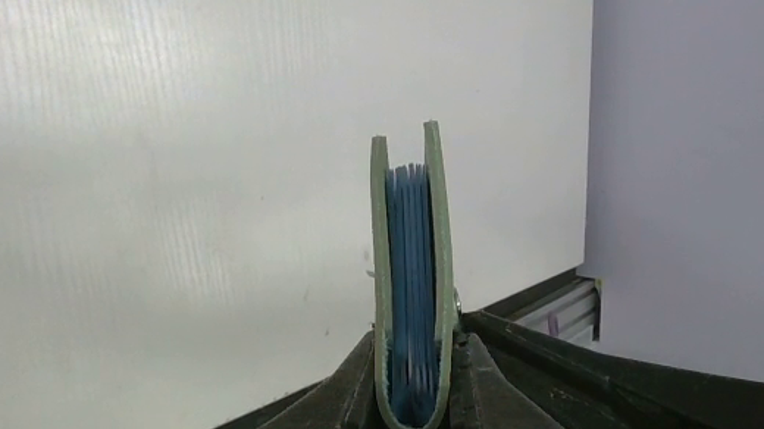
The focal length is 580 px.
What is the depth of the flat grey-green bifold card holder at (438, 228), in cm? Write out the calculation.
Physical size ≈ 1.6 cm
Edges: (375, 319), (458, 318)
Apparent size = √((458 - 375)² + (319 - 318)²) = 83 px
Distance = focal length · physical size / apparent size = 580 · 1.6 / 83 = 11.2 cm
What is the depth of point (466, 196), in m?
0.545
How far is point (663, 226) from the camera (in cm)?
72.3
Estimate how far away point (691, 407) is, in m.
0.139
